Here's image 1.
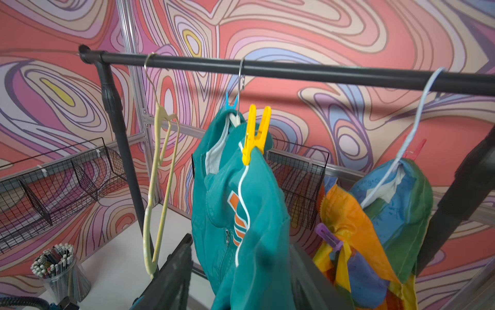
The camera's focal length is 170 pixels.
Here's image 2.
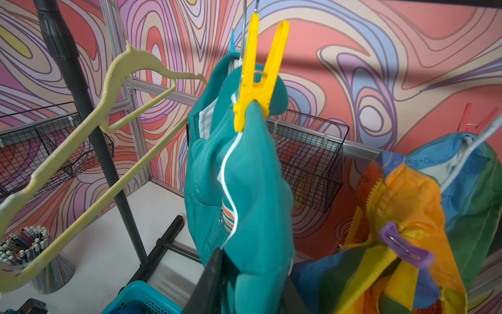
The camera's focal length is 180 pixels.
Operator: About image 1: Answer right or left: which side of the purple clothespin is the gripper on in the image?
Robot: Left
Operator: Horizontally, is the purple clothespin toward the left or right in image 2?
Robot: Right
